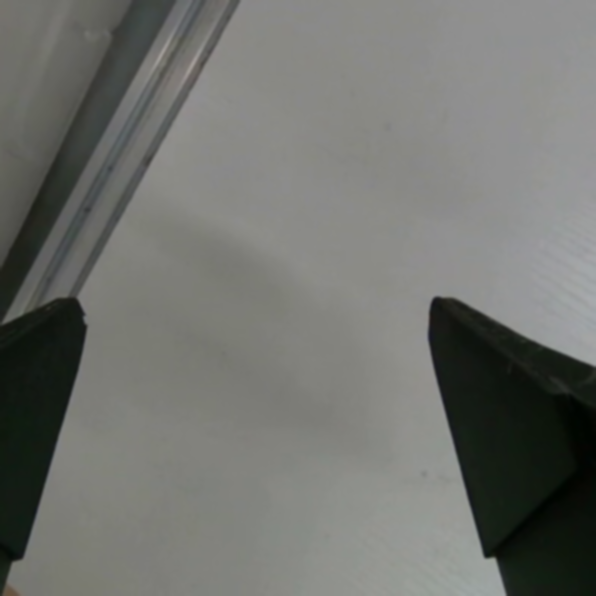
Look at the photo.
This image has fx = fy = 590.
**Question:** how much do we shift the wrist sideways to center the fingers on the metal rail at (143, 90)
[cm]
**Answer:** 7.1 centimetres left

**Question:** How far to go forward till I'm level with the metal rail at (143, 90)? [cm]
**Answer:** 21.1 centimetres

